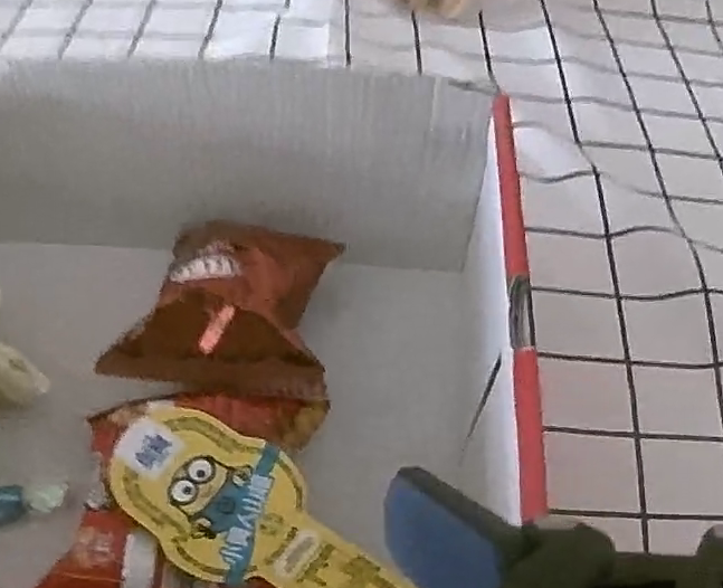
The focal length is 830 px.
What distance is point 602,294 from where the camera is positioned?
39.9 cm

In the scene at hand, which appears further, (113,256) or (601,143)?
(601,143)

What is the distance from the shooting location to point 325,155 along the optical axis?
34.7 centimetres

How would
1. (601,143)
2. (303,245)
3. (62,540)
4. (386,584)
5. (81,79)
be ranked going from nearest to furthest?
(386,584) < (62,540) < (81,79) < (303,245) < (601,143)

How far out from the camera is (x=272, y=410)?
11.99 inches

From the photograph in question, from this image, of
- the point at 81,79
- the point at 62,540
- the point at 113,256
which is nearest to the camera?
the point at 62,540

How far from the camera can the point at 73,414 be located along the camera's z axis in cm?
33.2

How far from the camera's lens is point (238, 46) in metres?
0.50

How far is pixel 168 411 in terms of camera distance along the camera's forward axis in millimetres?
290

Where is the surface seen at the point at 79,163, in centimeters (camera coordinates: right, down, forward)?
(-12.4, -5.9, 35.3)

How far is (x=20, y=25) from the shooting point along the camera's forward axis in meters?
0.52

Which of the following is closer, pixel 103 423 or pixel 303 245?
pixel 103 423

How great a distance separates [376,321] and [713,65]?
1.113 ft

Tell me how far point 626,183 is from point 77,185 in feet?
0.96

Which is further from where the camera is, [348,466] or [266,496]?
[348,466]

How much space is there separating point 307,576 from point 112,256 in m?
0.20

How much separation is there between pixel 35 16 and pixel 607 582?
55.5 cm

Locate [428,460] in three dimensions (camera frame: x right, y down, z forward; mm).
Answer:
(29, 67, 336)

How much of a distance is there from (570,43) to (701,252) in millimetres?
189

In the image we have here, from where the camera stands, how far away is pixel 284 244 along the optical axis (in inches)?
13.71

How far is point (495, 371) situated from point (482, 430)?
23mm

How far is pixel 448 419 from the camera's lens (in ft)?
1.14

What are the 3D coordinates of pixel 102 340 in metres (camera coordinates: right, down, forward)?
(-0.115, 0.021, 0.358)
